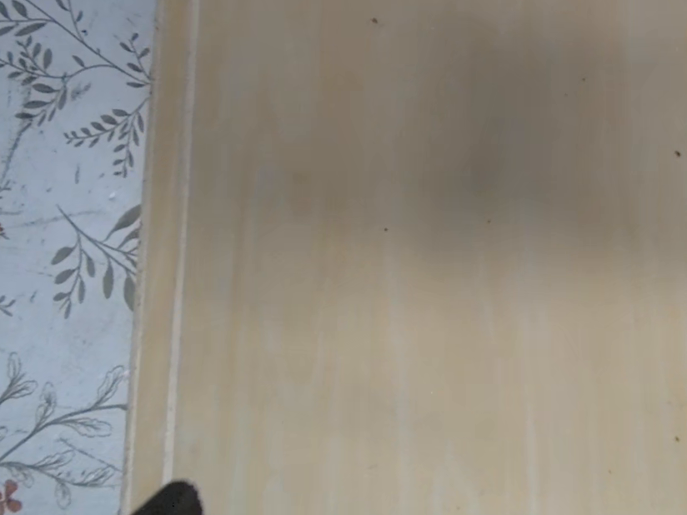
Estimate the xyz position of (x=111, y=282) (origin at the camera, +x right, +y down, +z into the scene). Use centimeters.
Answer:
(-8.5, 0.7, 24.3)

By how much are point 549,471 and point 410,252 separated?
0.246ft

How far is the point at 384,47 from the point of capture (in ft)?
0.603

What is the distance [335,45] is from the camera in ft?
0.610

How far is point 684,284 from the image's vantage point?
165 mm

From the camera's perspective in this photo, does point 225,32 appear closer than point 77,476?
Yes

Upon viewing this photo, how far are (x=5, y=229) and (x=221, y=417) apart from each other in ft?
0.422

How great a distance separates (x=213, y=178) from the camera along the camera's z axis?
0.614 ft

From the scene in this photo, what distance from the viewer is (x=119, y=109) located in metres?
0.245

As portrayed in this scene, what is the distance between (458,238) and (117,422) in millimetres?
148

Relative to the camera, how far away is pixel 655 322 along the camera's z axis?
16.6cm

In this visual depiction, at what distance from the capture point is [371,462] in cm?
17.5

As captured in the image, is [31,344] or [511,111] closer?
[511,111]

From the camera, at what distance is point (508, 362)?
17.2 centimetres

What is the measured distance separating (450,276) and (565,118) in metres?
0.063

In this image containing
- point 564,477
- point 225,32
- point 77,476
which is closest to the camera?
point 564,477

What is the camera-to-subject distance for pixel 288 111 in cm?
18.6

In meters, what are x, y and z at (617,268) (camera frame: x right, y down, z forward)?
(0.089, 0.004, 0.169)

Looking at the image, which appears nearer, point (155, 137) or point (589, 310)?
point (589, 310)

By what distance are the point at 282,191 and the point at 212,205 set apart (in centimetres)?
2.1

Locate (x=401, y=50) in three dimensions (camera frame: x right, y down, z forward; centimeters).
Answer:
(2.0, -6.5, 18.3)

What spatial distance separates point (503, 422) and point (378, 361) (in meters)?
0.042

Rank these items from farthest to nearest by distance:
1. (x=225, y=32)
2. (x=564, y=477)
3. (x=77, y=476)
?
(x=77, y=476) > (x=225, y=32) > (x=564, y=477)
